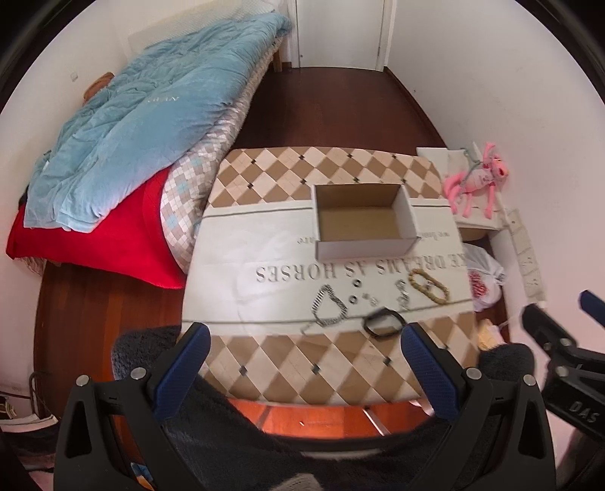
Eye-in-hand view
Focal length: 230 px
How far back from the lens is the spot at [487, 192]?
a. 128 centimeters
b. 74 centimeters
b.

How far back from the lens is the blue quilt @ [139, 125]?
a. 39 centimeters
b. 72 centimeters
a.

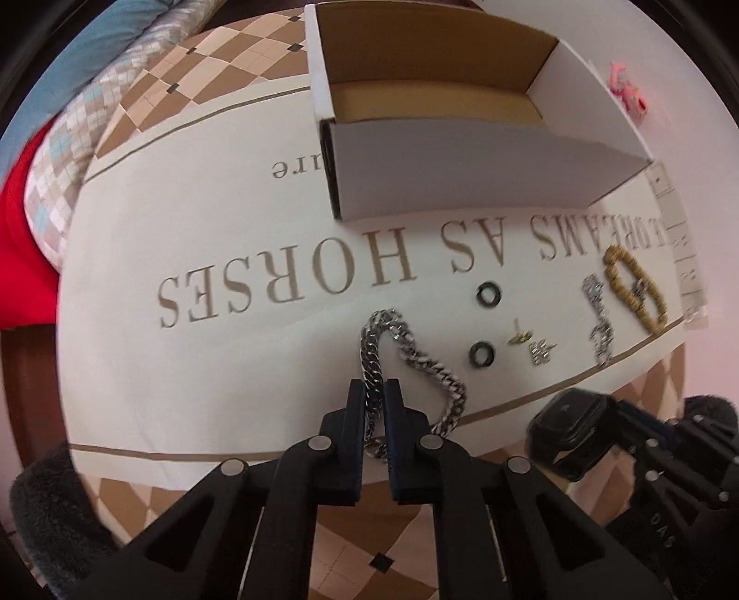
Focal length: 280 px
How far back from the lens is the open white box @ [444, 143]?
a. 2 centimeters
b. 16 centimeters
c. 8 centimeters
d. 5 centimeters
c.

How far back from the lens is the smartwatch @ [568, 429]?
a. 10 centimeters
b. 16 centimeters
a.

